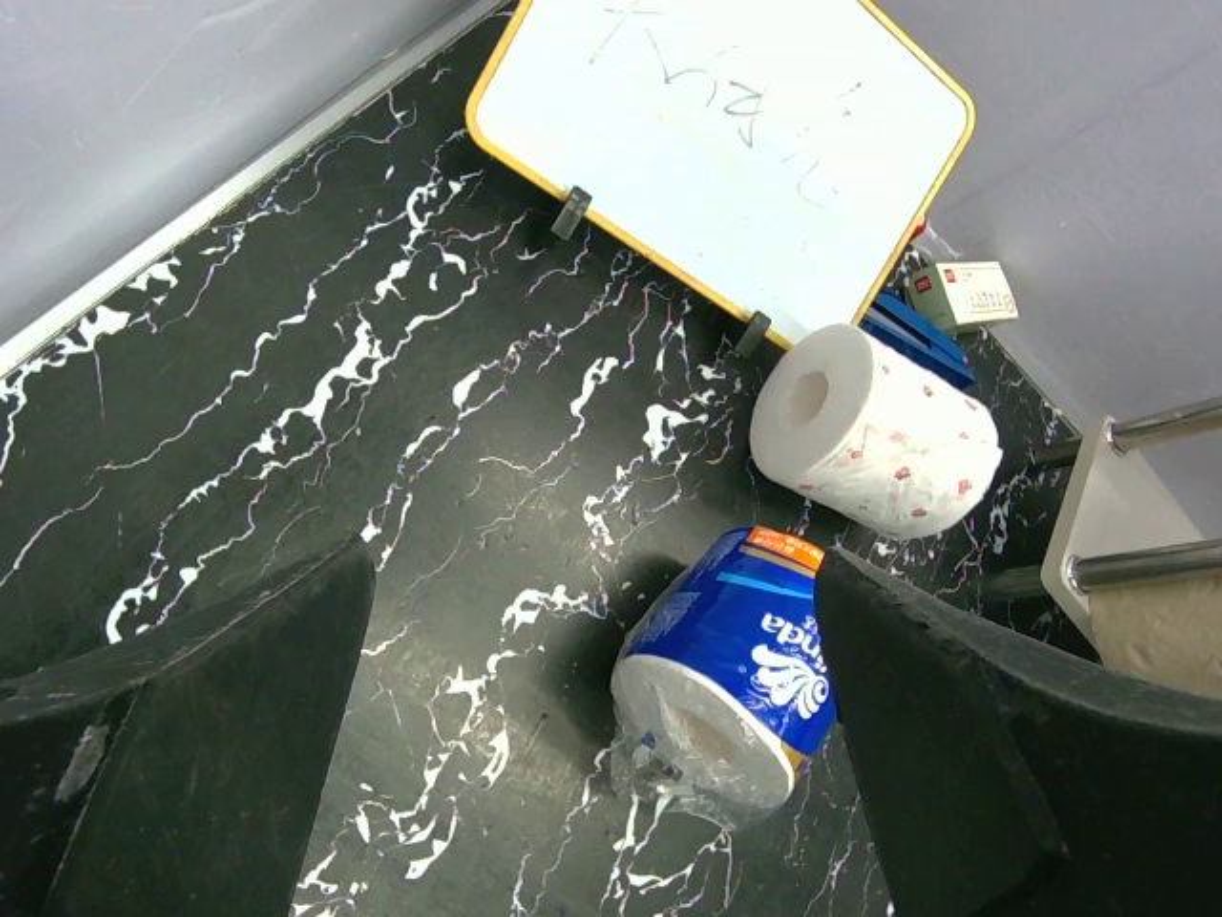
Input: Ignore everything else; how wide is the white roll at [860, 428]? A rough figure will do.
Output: Around 4 inches, I'd say.
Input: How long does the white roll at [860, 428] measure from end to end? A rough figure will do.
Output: 6 inches.
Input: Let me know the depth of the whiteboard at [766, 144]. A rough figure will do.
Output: The camera is 19 inches from the whiteboard at [766, 144].
